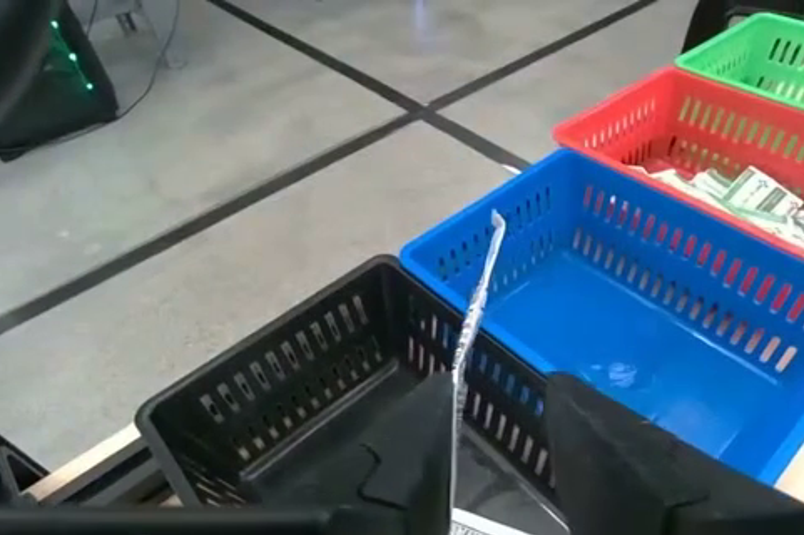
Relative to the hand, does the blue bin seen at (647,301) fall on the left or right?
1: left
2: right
2
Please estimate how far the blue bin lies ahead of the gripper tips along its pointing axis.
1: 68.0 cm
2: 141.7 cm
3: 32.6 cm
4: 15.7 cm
4
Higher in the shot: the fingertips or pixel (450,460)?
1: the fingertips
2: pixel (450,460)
1
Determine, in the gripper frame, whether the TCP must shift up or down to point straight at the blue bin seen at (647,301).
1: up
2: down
2
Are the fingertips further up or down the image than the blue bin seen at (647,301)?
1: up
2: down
2
